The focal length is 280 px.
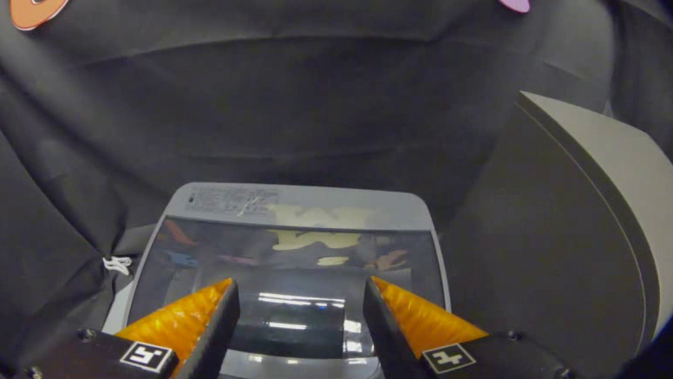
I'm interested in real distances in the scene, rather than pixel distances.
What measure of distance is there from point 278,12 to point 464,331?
382 millimetres

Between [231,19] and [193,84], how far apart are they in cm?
12.2

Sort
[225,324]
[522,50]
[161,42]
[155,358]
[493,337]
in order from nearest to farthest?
[155,358] < [493,337] < [225,324] < [161,42] < [522,50]

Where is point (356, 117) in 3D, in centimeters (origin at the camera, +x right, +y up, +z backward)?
(3.2, 12.7, -41.9)

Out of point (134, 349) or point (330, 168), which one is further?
point (330, 168)

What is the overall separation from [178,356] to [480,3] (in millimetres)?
512

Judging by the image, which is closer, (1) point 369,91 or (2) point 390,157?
(1) point 369,91

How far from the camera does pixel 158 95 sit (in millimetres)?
330

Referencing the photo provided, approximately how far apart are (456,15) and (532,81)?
22.7 centimetres

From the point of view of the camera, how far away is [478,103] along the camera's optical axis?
0.426 metres

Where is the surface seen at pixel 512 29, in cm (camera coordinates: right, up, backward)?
(30.0, 28.7, -30.9)

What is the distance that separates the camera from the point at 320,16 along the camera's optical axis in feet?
0.929

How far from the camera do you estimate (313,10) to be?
275mm

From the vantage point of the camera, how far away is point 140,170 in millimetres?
421

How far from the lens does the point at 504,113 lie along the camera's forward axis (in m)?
0.445

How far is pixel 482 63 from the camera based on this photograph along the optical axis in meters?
0.362

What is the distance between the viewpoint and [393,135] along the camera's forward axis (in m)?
0.458

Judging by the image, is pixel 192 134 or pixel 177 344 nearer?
pixel 177 344

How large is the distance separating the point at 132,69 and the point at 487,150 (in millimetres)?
651

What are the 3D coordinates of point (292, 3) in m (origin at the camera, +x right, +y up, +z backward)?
(-0.046, 0.258, -0.261)

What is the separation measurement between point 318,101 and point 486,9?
0.321 metres

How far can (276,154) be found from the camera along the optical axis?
1.467 ft

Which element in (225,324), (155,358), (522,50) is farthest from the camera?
(522,50)
